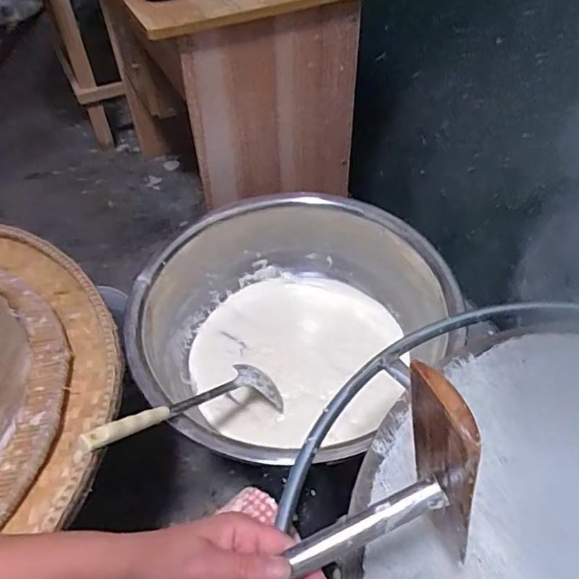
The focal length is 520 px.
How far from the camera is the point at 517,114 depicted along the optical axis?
0.98 m

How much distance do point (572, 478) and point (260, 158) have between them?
32.50 inches

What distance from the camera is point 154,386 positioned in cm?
81.1

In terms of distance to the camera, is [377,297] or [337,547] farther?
[377,297]

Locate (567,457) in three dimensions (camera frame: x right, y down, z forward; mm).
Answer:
(278, 168, 515)

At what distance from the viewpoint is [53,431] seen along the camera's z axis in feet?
2.47

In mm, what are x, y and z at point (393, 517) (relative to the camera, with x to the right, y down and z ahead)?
(66, 144, 329)

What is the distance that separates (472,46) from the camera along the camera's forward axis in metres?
0.98

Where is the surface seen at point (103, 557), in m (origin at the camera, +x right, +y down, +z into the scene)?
(-0.116, 0.166, 0.330)

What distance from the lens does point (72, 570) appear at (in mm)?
327

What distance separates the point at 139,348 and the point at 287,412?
276 mm

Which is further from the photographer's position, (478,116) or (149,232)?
(149,232)

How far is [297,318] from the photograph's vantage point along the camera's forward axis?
1.05 meters

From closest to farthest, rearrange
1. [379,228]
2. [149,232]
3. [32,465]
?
1. [32,465]
2. [379,228]
3. [149,232]

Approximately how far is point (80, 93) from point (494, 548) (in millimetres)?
1843

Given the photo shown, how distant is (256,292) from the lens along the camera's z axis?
3.602 ft

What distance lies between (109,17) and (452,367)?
1268 millimetres

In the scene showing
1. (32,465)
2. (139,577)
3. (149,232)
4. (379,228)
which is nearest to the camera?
(139,577)

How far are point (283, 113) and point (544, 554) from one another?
32.69 inches

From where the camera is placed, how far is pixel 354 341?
3.236 ft

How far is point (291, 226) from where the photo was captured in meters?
1.05

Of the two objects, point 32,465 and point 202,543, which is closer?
point 202,543

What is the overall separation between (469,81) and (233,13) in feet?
1.66
